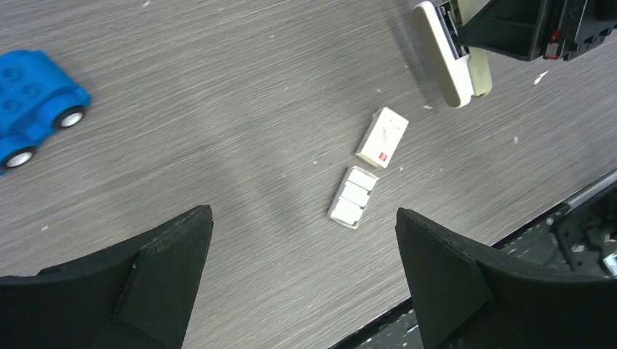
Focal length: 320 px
What's the real length of the box at pixel (382,137), longest dimension? 5.8 cm
What's the minimum gripper opening that fits around the box at pixel (382,137)? 3.5 cm
Guess how far the staples at pixel (353,197) is from the lens. 30.7 cm
